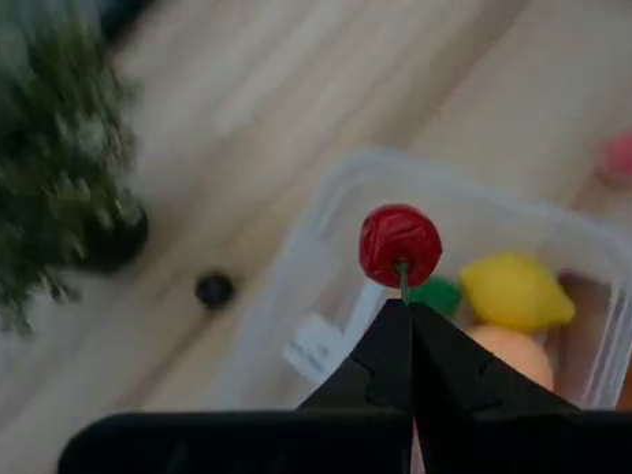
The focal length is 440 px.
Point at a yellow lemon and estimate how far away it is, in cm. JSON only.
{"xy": [515, 291], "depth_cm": 23.2}
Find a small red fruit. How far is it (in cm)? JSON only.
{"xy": [400, 244], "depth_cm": 12.3}
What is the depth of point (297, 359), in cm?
28.5
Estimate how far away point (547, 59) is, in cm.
31.2
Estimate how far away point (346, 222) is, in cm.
30.5
